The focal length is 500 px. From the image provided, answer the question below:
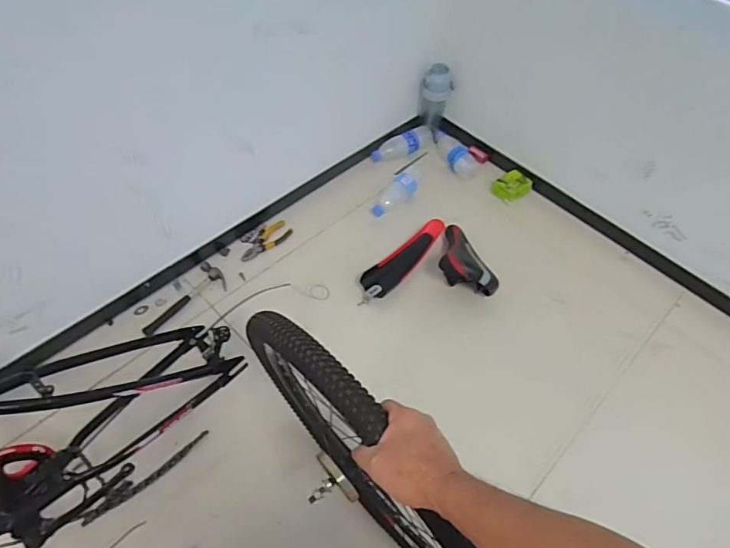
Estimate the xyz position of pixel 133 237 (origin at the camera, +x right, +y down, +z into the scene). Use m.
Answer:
(-0.517, -0.081, 1.123)

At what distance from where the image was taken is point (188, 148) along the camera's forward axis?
111.0cm

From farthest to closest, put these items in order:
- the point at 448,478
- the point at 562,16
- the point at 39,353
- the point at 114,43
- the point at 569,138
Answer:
the point at 569,138
the point at 562,16
the point at 39,353
the point at 114,43
the point at 448,478

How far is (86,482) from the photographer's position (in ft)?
2.753

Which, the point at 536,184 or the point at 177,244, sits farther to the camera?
the point at 536,184

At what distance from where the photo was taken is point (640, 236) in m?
1.318

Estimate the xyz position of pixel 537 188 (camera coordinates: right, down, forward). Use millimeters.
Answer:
(500, -247, 1448)

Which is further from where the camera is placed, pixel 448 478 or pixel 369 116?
pixel 369 116

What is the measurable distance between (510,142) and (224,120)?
0.848 metres

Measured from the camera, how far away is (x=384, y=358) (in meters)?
1.200

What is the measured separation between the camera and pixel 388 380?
3.886 ft

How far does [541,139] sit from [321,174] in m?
0.644

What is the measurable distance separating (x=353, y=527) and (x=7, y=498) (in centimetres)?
57.7

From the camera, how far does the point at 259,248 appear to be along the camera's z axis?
129.4 cm

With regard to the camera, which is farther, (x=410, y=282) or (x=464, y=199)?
(x=464, y=199)

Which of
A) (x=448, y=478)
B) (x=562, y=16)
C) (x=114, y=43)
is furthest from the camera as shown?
(x=562, y=16)

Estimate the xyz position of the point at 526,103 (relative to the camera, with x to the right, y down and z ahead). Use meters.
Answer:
(0.459, -0.482, 1.420)

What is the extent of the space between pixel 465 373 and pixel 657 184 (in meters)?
0.670

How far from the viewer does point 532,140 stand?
4.813ft

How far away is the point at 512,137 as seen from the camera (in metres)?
1.499

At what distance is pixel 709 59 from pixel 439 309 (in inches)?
30.70

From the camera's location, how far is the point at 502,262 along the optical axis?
1307mm

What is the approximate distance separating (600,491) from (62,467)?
41.07 inches
